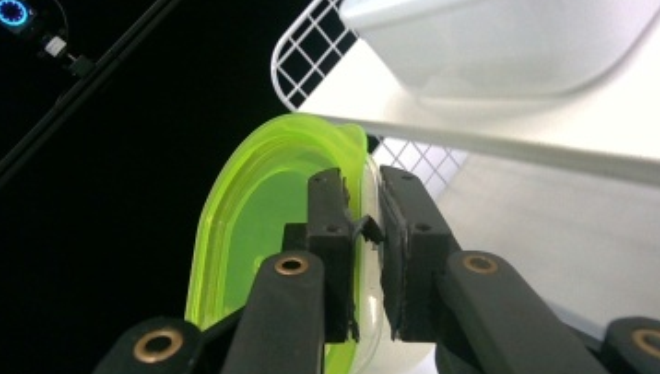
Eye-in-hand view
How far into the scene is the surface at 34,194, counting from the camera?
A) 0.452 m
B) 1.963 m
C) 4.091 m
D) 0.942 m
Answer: D)
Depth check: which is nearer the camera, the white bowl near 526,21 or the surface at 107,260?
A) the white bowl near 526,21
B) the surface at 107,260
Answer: A)
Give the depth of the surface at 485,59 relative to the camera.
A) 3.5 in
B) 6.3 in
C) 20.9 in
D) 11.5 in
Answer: B)
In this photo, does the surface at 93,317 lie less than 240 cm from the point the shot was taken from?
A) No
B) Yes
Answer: B)
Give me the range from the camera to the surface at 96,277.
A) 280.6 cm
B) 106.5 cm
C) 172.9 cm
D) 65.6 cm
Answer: B)
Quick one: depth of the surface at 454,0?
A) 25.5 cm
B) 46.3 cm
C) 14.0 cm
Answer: C)
